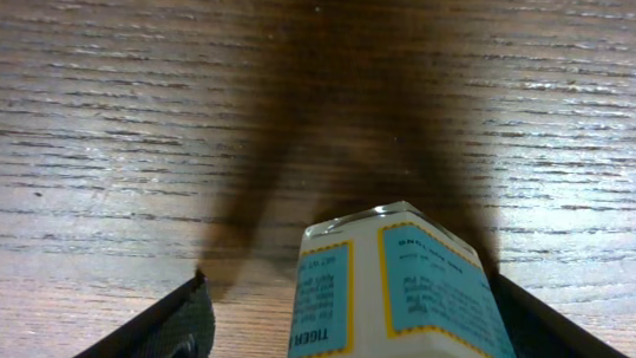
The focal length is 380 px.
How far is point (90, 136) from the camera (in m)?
0.074
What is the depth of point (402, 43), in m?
0.064
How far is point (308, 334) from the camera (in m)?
0.059
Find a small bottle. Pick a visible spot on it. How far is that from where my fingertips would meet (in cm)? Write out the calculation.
Where the fingertips would meet: pixel (346, 296), depth ≈ 9.5 cm
Small bottle: pixel (398, 312), depth ≈ 5.7 cm
Ahead = object depth - fingertip depth = 5.7 - 9.5 = -3.8 cm
Right of the fingertips ≈ 0.8 cm
Down from the fingertips ≈ -1.1 cm
Straight-line distance = √(ahead² + right² + down²) = √((-3.8)² + 0.8² + (-1.1)²) = 4.0 cm
